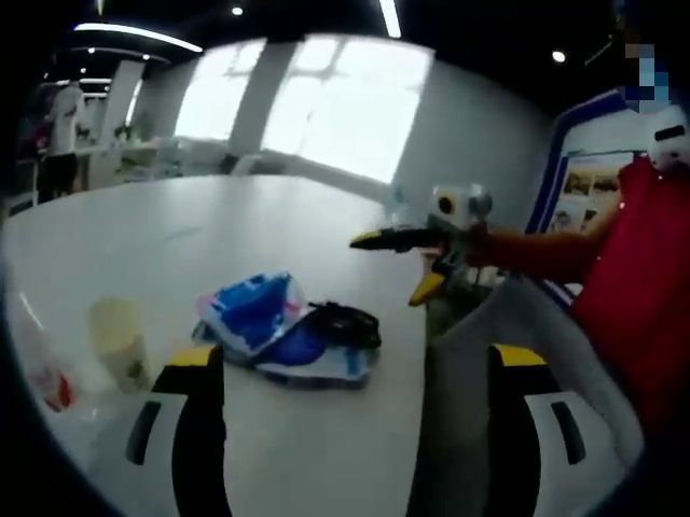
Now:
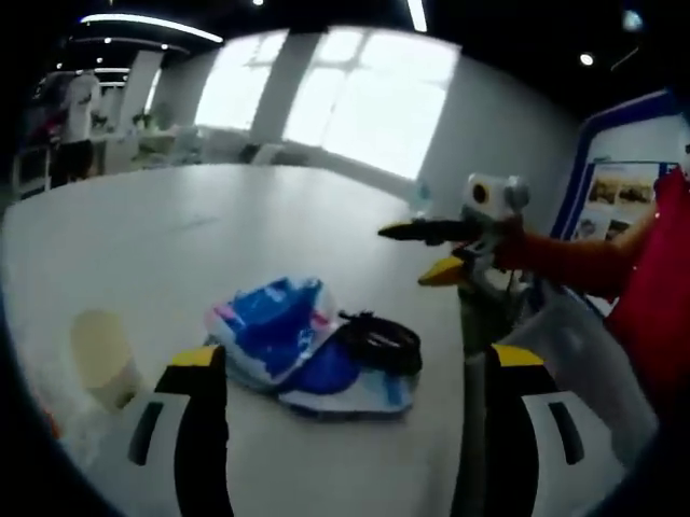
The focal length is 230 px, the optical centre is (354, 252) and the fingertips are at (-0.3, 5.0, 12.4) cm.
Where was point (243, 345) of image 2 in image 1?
[227, 323]
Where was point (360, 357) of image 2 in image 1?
[326, 335]
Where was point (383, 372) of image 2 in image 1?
[345, 347]
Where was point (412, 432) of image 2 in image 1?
[373, 398]
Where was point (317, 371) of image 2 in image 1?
[289, 347]
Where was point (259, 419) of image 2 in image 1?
[238, 387]
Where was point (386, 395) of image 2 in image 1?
[347, 366]
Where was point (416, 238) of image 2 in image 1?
[386, 247]
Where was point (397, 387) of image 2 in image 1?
[357, 359]
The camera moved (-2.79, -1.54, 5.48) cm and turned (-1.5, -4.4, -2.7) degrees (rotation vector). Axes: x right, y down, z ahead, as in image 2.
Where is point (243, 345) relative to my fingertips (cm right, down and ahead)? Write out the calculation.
In image 1: (227, 323)
Lens distortion: too large to triangulate
Estimated depth: about 16.6 cm
Right of the camera: about -9.4 cm
Down from the camera: about 7.8 cm
From the fingertips = (right, down, depth) - fingertips = (-9.4, 7.8, 16.6) - (-0.3, 5.0, 12.4) = (-9.1, 2.8, 4.2) cm
Between the fingers? no
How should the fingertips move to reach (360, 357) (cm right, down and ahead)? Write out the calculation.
In image 1: (326, 335)
Lens distortion: too large to triangulate
Estimated depth: about 24.3 cm
Right of the camera: about 0.7 cm
Down from the camera: about 12.0 cm
From the fingertips = (right, down, depth) - fingertips = (0.7, 12.0, 24.3) - (-0.3, 5.0, 12.4) = (1.0, 7.0, 11.9) cm
Between the fingers? no
